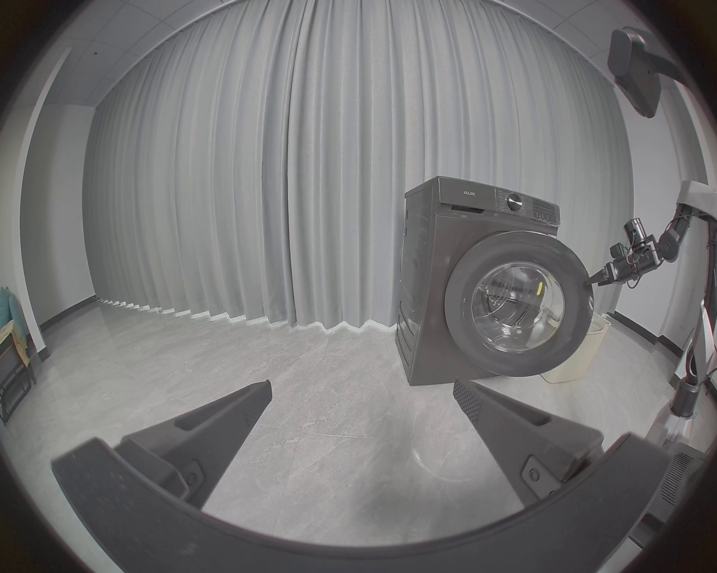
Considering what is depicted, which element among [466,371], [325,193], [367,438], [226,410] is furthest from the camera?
[325,193]

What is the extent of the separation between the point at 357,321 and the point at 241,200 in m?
1.070

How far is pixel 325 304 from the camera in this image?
3.975ft

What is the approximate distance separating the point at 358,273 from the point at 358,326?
36.5 centimetres

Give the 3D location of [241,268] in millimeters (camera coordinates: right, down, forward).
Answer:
(-758, -120, 1154)

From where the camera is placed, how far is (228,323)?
1280 mm

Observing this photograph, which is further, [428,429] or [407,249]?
[407,249]

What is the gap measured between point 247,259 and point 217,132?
0.883 metres

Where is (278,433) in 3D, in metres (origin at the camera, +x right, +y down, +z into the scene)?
(-0.285, 0.533, 0.566)

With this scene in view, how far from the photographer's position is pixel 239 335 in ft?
3.739

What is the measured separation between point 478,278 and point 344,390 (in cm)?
70.5

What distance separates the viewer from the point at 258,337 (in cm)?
114.2

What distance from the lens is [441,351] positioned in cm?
72.3

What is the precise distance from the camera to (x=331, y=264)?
1157 millimetres

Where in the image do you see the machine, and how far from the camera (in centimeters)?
(434, 298), 64.7 centimeters

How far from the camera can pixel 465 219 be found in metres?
0.556

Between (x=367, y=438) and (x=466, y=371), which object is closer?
(x=367, y=438)

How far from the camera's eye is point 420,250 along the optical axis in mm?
700
